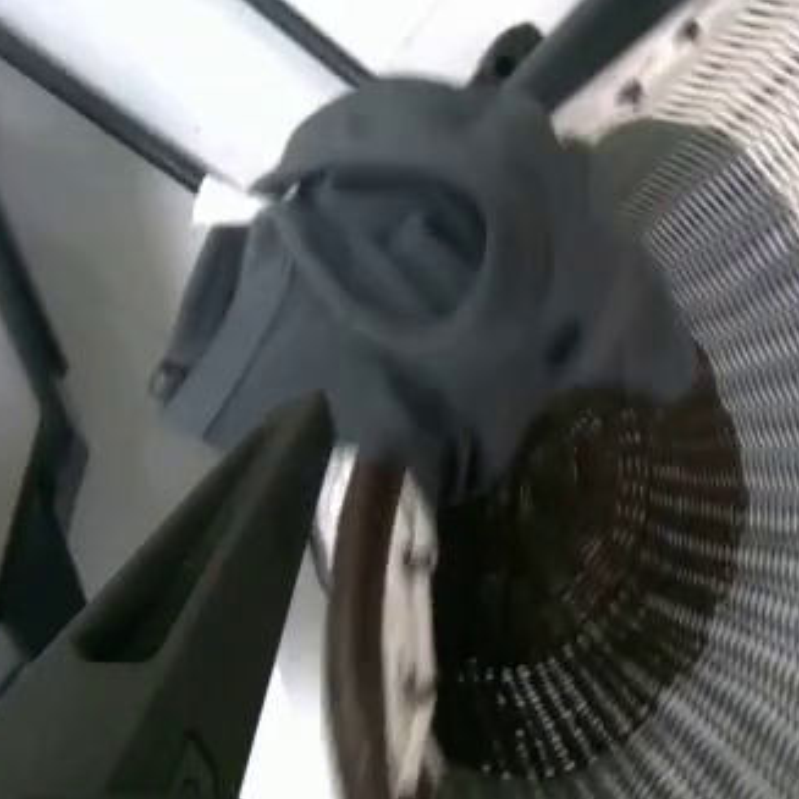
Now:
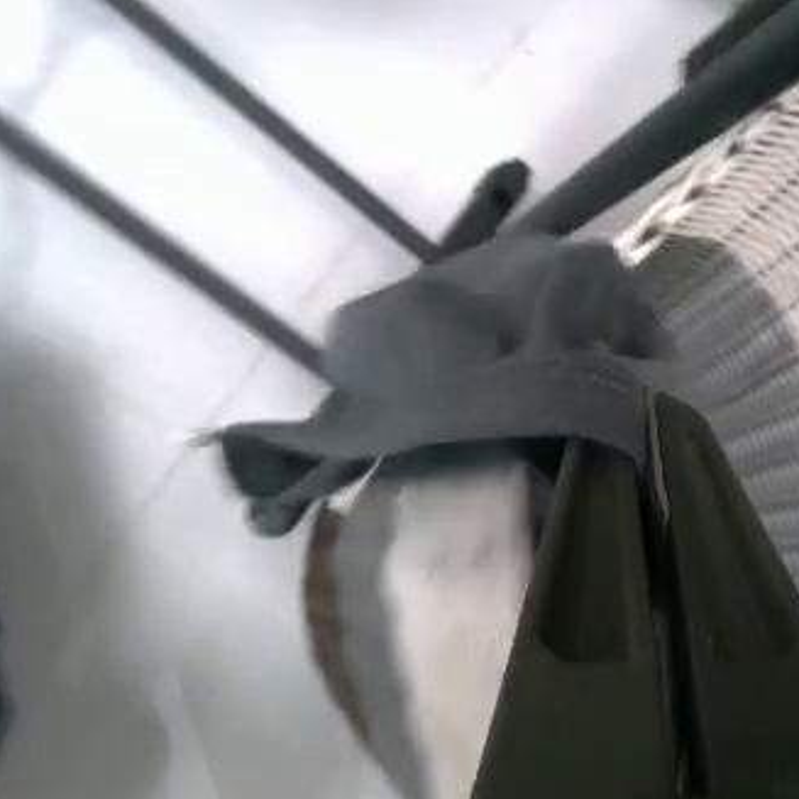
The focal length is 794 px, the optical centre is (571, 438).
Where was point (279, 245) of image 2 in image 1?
[261, 127]
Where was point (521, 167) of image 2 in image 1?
[531, 32]
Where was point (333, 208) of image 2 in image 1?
[319, 84]
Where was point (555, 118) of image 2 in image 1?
out of view
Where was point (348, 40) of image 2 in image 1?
out of view
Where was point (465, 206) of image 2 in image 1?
[467, 77]
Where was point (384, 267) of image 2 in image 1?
hidden
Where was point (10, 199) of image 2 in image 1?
out of view
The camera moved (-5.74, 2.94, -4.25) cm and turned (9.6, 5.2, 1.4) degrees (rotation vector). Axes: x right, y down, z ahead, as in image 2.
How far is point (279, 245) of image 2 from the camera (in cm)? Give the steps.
Same point in image 1: (261, 127)
Lens distortion: small
Corrected for the turn = (261, 127) rotated by (-9.6, -5.2, -1.4) degrees = (187, 271)
Shift in x = 187 - 279 = -92 px
Pixels from centre = 187 - 571 = -384 px
Depth = (focal length · move right - pixels from centre · move ahead) / shift = (794 · (-5.74) - (-384) · (-4.25)) / (-92) = (-4557.56 - 1632) / (-92) = -6189.56 / (-92) = 67.3 cm
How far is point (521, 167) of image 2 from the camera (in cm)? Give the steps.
Same point in image 1: (531, 32)
Lens distortion: small
Corrected for the turn = (531, 32) rotated by (-9.6, -5.2, -1.4) degrees = (455, 187)
Shift in x = 455 - 521 = -66 px
Pixels from centre = 455 - 571 = -116 px
Depth = (focal length · move right - pixels from centre · move ahead) / shift = (794 · (-5.74) - (-116) · (-4.25)) / (-66) = (-4557.56 - 493) / (-66) = -5050.56 / (-66) = 76.5 cm
